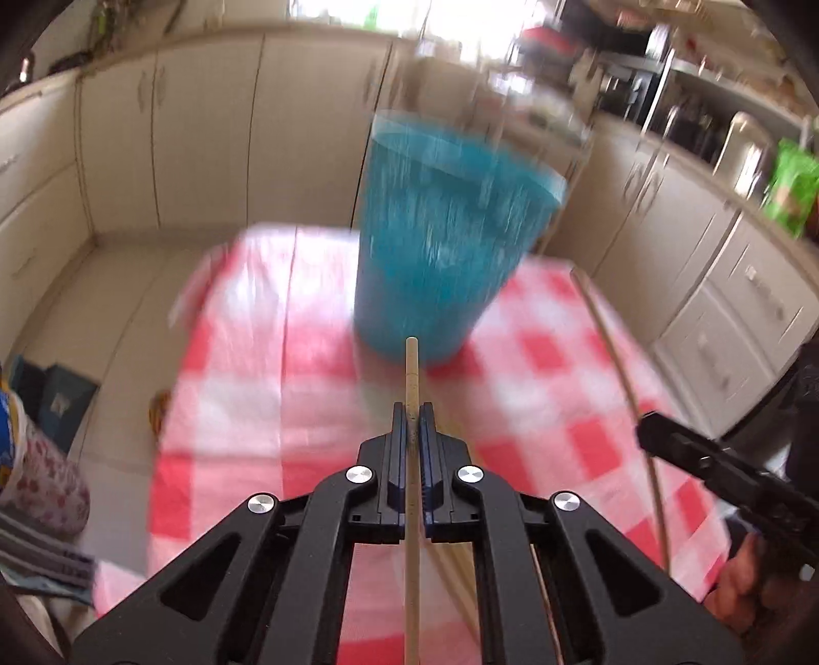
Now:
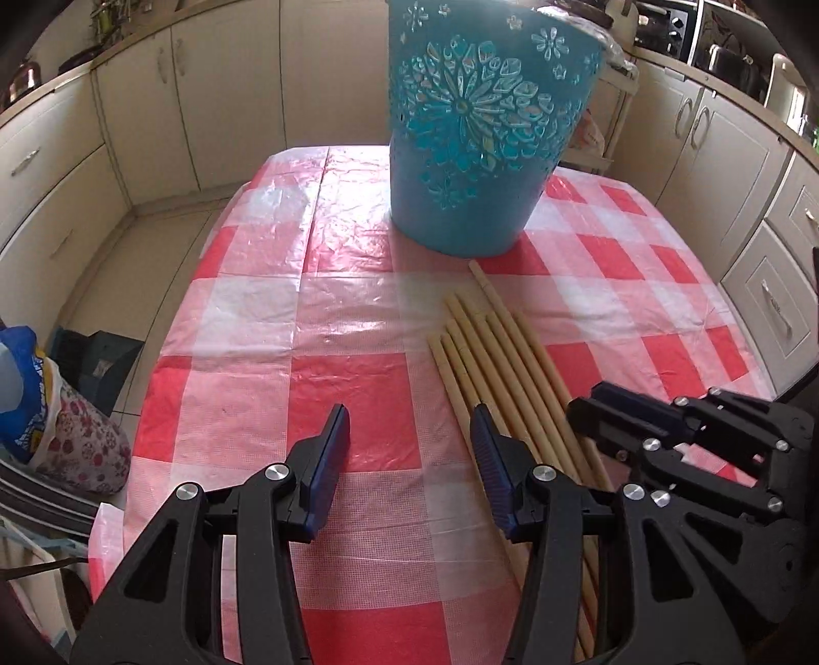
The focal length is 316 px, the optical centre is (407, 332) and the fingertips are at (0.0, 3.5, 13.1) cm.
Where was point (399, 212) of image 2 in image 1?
[361, 324]
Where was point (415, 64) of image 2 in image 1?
[393, 210]
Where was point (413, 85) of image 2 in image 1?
[389, 226]
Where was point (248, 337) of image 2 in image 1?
[241, 438]
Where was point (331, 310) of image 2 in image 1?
[308, 417]
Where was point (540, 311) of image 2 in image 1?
[477, 413]
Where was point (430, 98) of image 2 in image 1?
[402, 239]
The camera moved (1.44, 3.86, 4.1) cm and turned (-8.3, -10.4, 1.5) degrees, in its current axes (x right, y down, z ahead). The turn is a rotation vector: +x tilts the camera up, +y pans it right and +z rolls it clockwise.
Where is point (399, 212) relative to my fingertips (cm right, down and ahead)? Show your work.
In image 1: (361, 324)
Lens distortion: too large to triangulate
Depth ≈ 20.3 cm
Right of the camera ≈ -0.6 cm
Down from the camera ≈ -8.1 cm
From the fingertips = (right, down, depth) - fingertips = (-0.6, -8.1, 20.3) - (0.0, 3.5, 13.1) = (-0.6, -11.6, 7.2) cm
Between the fingers? no
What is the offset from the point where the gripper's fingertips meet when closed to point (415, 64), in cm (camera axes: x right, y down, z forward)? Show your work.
In image 1: (393, 210)
Lens distortion: too large to triangulate
Depth ≈ 11.3 cm
Right of the camera ≈ 0.4 cm
Down from the camera ≈ -13.1 cm
From the fingertips = (right, down, depth) - fingertips = (0.4, -13.1, 11.3) - (0.0, 3.5, 13.1) = (0.4, -16.6, -1.8) cm
Between the fingers? no
